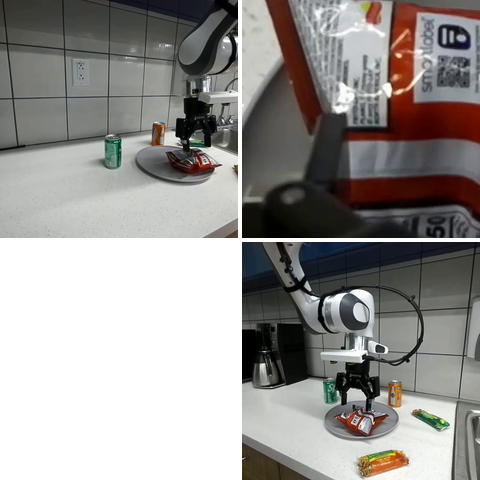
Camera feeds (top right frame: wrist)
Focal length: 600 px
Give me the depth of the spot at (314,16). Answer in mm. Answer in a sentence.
Seen from the camera, the spot at (314,16) lies at a depth of 187 millimeters.
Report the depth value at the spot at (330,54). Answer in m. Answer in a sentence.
Along the camera's viewing axis, the spot at (330,54) is 0.184 meters out.
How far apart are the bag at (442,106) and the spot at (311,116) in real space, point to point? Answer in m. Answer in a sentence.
Between the bag at (442,106) and the spot at (311,116), the distance is 0.042 meters.
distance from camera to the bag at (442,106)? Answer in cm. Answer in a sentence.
From the viewpoint of this photo, the bag at (442,106) is 17.8 centimeters away.
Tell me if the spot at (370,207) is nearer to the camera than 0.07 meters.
No
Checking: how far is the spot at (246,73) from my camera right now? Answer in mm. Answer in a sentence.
The distance between the lens and the spot at (246,73) is 242 millimeters.
